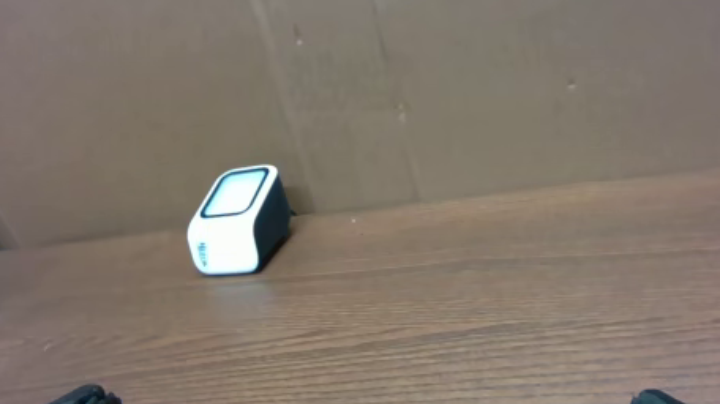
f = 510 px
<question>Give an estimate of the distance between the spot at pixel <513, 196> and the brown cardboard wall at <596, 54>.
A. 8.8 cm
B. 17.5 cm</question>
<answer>B.</answer>
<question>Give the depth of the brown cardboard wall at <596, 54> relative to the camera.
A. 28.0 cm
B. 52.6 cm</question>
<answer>B.</answer>
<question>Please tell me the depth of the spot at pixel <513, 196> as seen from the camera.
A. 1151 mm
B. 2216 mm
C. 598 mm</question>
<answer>C.</answer>
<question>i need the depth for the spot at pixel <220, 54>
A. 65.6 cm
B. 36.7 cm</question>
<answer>A.</answer>
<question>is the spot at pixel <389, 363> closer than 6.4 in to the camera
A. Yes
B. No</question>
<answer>B.</answer>
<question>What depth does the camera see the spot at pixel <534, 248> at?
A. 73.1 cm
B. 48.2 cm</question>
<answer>B.</answer>
